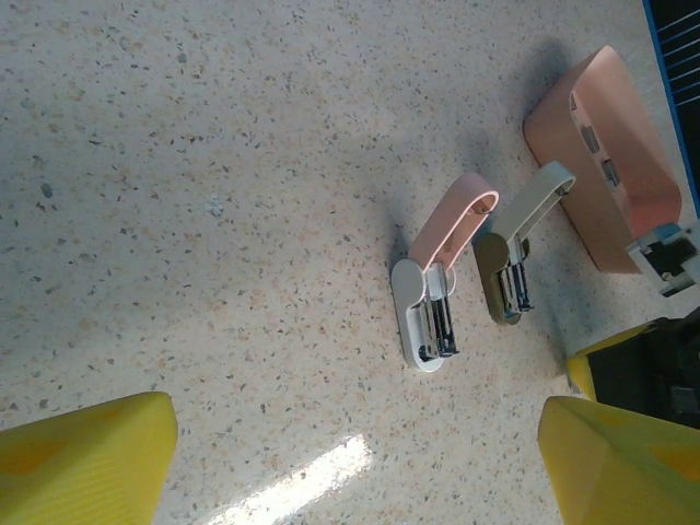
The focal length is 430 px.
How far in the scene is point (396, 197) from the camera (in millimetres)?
260

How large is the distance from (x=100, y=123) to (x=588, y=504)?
0.201 m

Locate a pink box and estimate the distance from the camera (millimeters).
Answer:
(613, 153), 430 millimeters

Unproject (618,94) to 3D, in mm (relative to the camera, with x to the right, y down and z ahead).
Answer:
(252, -157, 395)

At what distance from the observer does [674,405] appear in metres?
0.250

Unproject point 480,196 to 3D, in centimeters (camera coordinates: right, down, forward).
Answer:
(6.1, -3.1, 19.9)

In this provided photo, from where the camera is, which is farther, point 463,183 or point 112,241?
point 463,183

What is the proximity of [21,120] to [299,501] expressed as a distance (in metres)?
0.196

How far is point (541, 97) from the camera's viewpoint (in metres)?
0.378

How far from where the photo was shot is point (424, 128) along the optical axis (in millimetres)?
284

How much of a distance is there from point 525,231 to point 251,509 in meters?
0.228

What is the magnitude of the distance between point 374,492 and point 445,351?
3.25 inches

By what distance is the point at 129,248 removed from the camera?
0.172 meters

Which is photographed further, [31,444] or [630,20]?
[630,20]

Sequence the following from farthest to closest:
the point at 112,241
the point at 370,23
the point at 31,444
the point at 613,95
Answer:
the point at 613,95, the point at 370,23, the point at 112,241, the point at 31,444

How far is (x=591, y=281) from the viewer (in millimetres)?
381

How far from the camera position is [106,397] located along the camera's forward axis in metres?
0.160

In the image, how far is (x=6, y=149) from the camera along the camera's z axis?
154mm
